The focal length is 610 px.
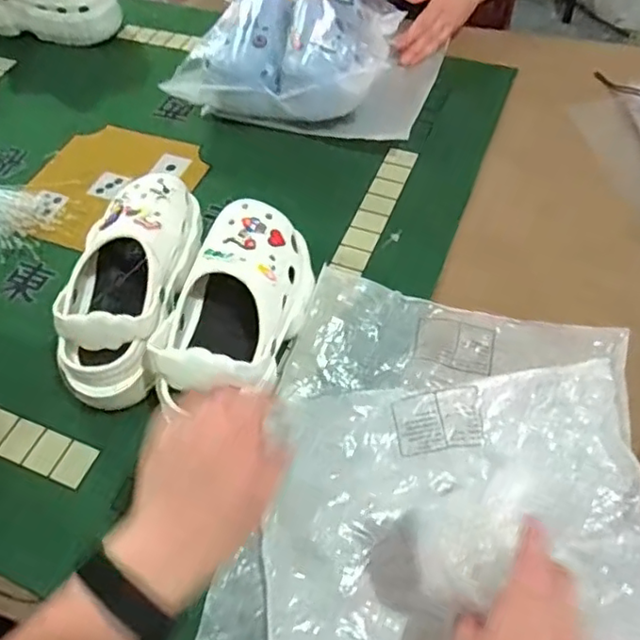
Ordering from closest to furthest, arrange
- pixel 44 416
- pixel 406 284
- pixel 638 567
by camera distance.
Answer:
pixel 638 567
pixel 44 416
pixel 406 284

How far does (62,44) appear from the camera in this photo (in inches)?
37.79

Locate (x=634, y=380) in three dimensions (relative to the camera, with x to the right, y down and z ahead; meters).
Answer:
(0.303, 0.058, 0.597)

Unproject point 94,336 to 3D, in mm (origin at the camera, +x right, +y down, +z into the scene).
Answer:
(-194, 14, 521)

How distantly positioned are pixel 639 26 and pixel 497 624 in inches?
76.66

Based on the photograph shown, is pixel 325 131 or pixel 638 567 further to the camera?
pixel 325 131

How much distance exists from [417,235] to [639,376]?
0.28m

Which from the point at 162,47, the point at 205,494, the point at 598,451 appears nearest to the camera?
the point at 205,494

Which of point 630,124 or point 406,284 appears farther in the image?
point 630,124

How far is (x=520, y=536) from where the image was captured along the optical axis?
16.07 inches

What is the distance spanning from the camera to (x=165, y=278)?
1.924ft

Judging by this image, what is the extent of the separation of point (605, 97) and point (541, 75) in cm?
9.6

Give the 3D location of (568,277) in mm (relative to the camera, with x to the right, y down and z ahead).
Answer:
(269, -46, 670)

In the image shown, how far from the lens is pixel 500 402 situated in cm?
54.8

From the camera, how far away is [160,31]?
94.6cm

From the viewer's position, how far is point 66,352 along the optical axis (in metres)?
0.54

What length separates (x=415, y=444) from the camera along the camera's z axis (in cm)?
53.9

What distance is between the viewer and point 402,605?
0.47 metres

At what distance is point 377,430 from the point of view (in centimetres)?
55.0

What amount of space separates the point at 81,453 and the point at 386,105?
1.880 ft

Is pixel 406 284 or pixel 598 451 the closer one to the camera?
pixel 598 451

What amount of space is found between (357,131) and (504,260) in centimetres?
24.9

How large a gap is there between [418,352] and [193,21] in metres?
0.70
